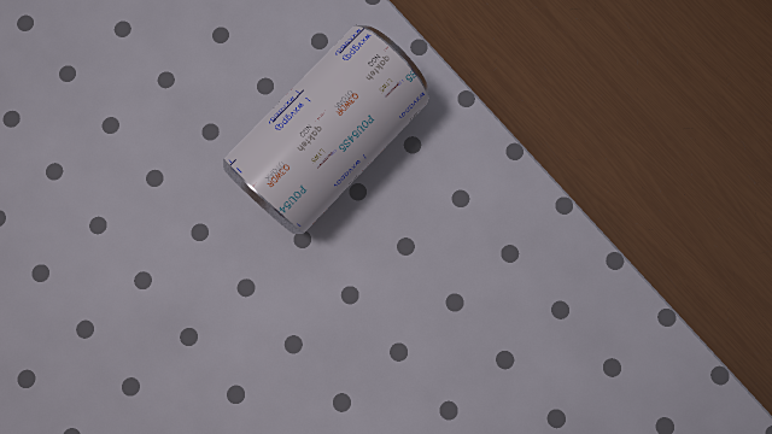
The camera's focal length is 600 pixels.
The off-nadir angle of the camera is 7°.
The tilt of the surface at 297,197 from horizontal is 39°.
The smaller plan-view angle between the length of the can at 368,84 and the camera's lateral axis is 47°.
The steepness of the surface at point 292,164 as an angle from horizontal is 13°.
